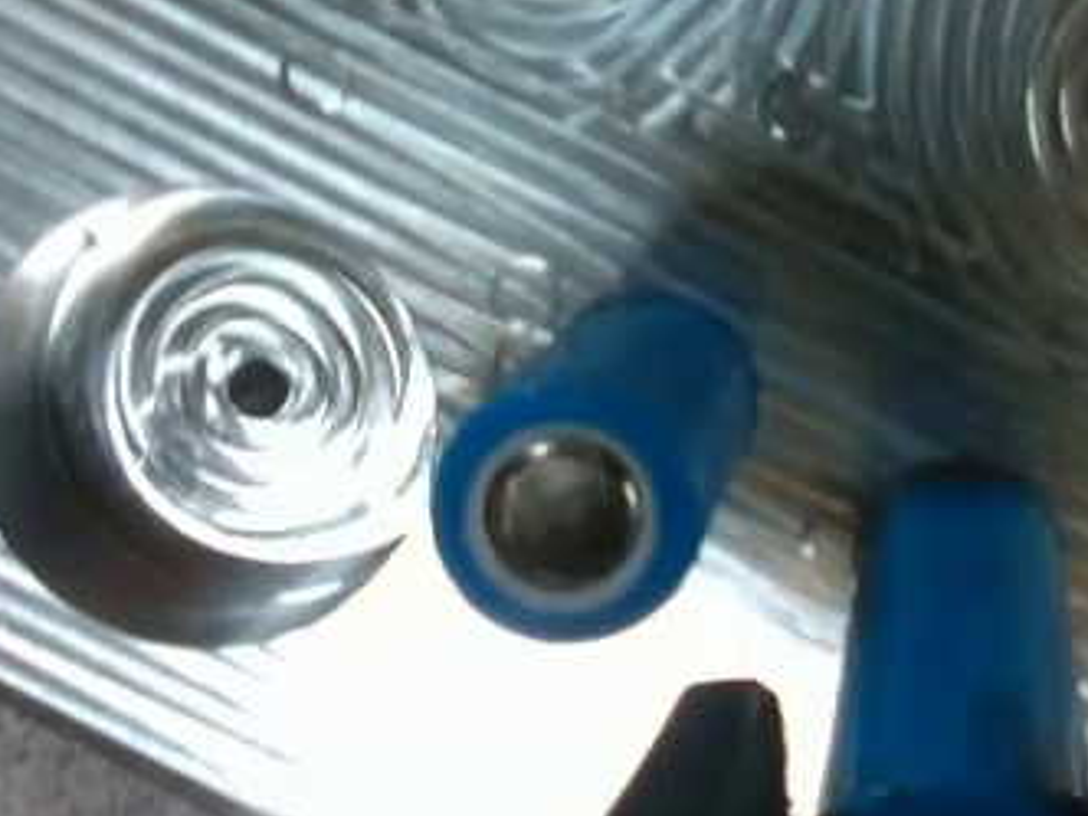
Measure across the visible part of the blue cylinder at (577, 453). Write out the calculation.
Real size ≈ 1.7 cm
Edge pixels: (483, 406), (709, 519)
Size in the image = √((709 - 483)² + (519 - 406)²) = 253 px
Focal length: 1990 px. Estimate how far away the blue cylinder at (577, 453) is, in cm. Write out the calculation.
Distance = focal length · real size / size in the image = 1990 · 1.7 / 253 = 13.4 cm
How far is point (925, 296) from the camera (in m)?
0.173
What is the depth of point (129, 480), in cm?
17.8
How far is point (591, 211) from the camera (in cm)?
17.3
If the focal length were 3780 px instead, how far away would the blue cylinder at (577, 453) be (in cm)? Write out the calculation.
Distance = focal length · real size / size in the image = 3780 · 1.7 / 253 = 25.4 cm
